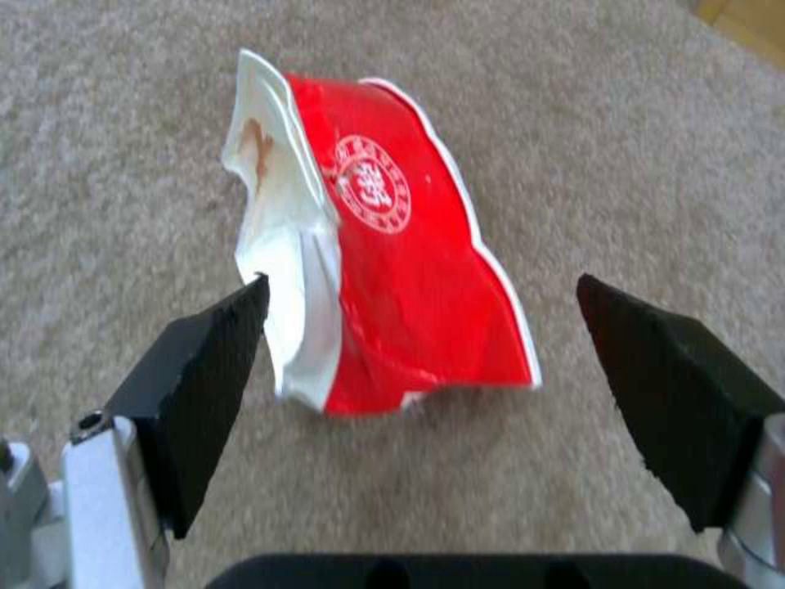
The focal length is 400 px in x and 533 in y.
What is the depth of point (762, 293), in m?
0.217
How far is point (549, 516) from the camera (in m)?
0.151
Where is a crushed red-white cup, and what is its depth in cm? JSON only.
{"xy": [393, 303], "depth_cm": 13.4}
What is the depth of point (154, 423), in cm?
6.9
